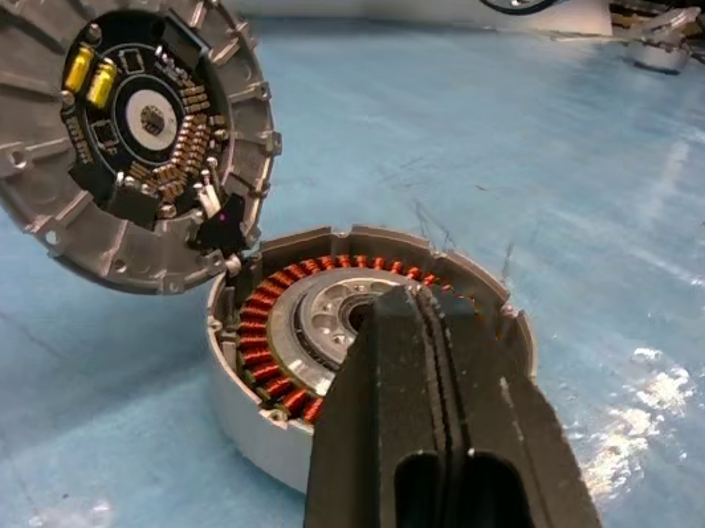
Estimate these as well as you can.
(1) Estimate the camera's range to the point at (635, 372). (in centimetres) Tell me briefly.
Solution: In camera coordinates, the point at (635, 372) has a depth of 19.7 centimetres.
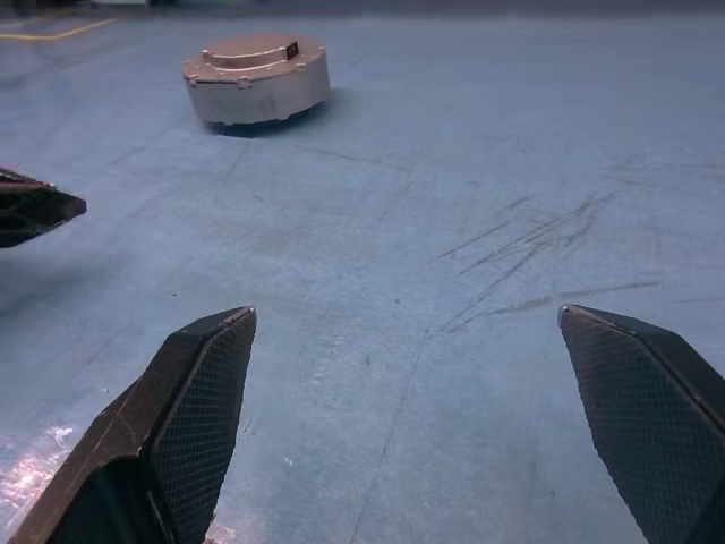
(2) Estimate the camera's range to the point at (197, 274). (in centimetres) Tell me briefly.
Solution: In camera coordinates, the point at (197, 274) has a depth of 18.9 centimetres.
